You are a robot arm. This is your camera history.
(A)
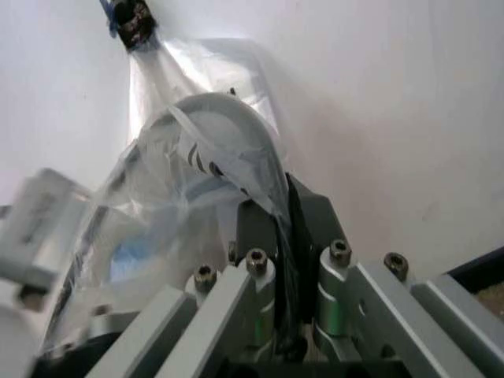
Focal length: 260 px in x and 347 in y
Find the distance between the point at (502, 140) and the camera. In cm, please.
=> 39.7
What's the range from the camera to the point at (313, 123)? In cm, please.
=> 40.5
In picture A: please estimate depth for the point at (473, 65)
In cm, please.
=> 36.9
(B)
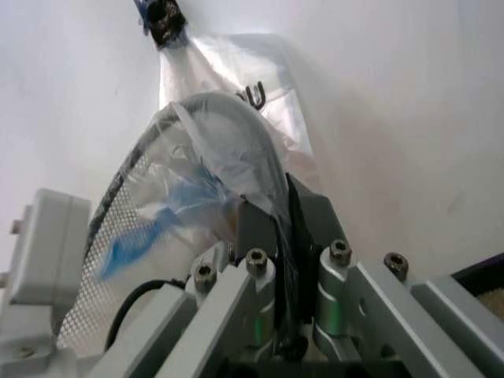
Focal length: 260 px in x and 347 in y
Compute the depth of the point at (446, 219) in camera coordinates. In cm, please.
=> 44.0
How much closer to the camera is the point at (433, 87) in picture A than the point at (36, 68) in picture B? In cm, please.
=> 5.7
